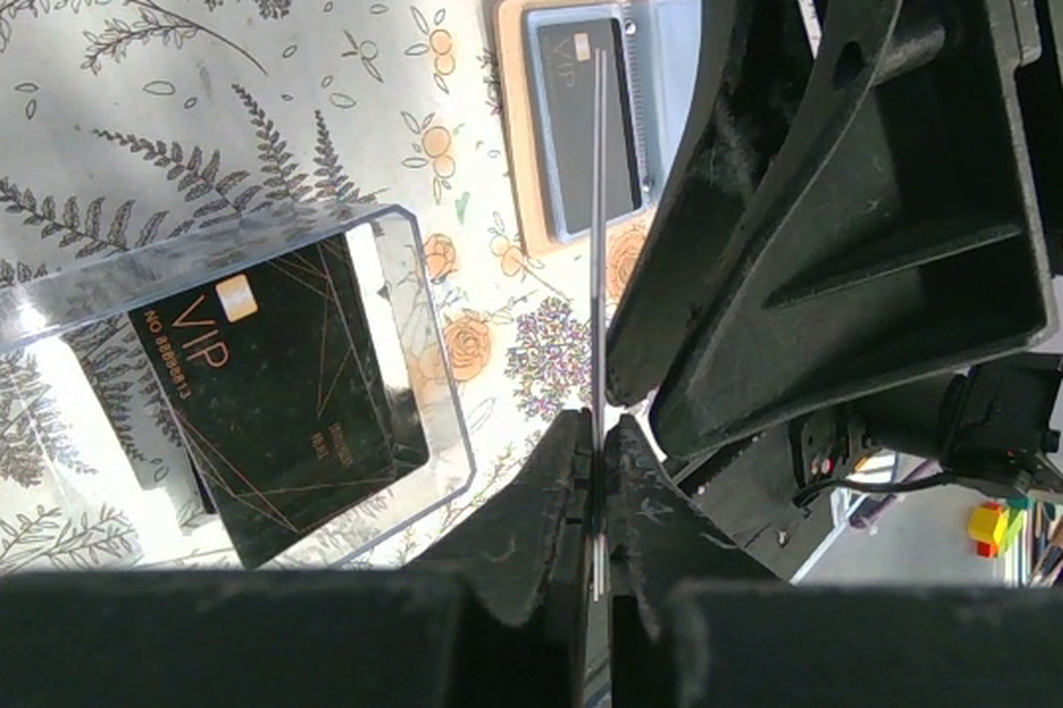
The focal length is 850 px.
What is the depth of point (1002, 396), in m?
0.52
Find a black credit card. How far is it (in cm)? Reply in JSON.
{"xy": [577, 44], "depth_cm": 36.0}
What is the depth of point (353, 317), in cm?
25.5
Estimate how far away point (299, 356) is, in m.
0.24
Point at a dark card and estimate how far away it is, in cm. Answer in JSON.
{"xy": [256, 341], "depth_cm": 23.3}
